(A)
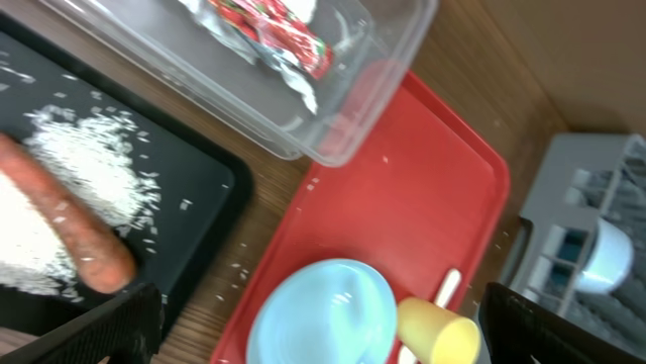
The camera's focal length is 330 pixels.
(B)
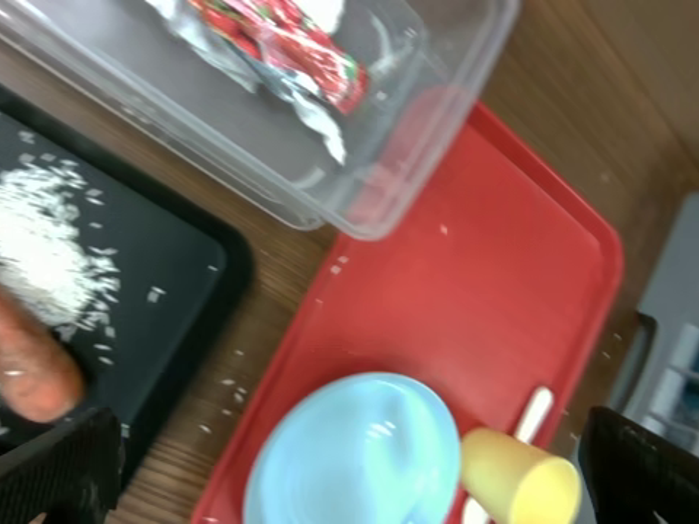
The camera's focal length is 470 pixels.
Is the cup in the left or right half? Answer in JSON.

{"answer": "right"}

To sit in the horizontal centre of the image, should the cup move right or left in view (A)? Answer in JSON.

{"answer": "left"}

